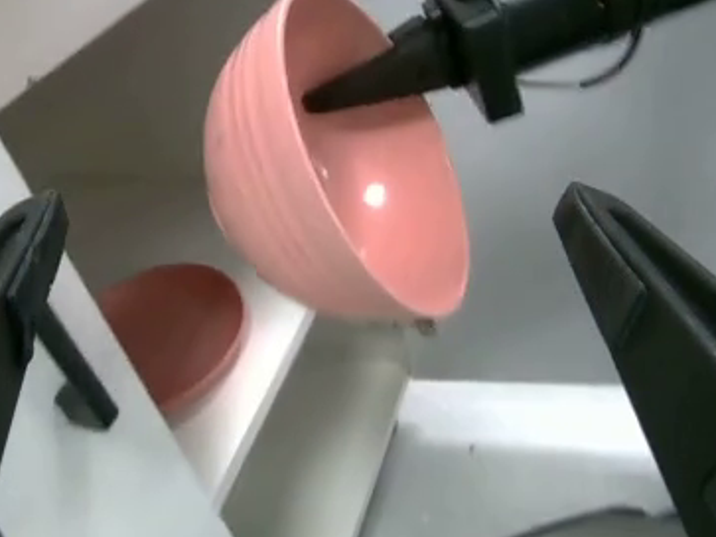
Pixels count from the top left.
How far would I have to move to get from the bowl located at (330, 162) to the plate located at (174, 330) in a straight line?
9.9 inches.
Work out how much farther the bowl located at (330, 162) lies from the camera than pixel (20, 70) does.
4.2 inches.
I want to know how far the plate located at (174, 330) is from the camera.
21.2 inches.
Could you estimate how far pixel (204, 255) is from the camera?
25.6 inches.
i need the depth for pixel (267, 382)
20.2 inches.
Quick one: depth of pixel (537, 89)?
23.0 inches.
